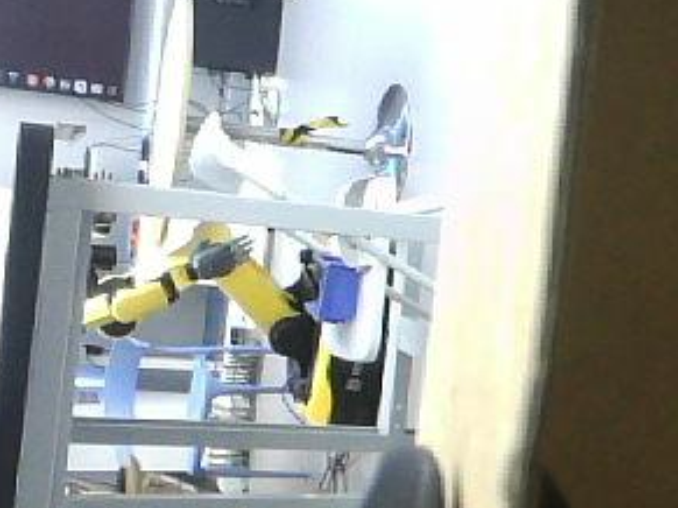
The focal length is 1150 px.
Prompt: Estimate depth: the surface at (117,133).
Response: Roughly 600.5 centimetres.

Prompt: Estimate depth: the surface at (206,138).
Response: Roughly 250.2 centimetres.

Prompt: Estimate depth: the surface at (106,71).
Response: Roughly 597.6 centimetres.

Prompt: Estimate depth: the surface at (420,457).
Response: Roughly 11.4 centimetres.

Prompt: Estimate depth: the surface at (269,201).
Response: Roughly 191.0 centimetres.

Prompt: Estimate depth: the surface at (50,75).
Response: Roughly 592.0 centimetres.

